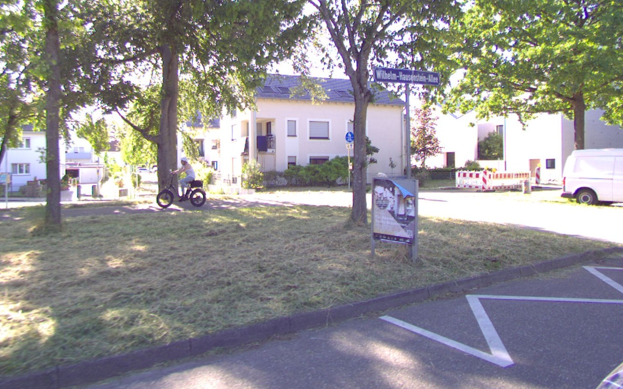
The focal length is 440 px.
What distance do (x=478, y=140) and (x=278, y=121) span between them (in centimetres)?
3131

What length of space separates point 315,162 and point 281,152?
313cm

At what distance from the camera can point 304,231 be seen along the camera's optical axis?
334 inches

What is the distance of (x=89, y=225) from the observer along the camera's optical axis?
30.5 feet

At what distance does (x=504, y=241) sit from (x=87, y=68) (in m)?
17.0

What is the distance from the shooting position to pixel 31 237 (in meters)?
7.65

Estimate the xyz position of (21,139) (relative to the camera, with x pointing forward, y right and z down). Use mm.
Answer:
(43294, -30714, -5509)

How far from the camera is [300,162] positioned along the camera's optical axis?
1326 inches

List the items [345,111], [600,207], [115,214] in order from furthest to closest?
[345,111]
[600,207]
[115,214]

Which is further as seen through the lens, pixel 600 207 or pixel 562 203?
pixel 562 203

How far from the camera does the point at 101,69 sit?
1692 cm

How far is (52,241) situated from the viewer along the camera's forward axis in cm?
704

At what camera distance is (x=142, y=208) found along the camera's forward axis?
45.1 feet

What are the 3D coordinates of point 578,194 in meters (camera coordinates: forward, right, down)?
(17.89, 10.03, -0.04)

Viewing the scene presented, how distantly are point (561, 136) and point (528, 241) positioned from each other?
44.7 meters

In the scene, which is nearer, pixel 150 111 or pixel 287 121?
pixel 150 111

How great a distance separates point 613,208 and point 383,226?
12.2m

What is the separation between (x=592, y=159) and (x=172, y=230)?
52.7ft

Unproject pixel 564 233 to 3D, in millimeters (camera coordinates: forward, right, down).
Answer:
(9949, 5267, 748)

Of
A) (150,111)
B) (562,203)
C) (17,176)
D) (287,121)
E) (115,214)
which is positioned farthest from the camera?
(17,176)

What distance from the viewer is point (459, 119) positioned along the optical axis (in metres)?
58.4

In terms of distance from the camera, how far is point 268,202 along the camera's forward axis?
16220 mm

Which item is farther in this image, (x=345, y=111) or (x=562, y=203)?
(x=345, y=111)
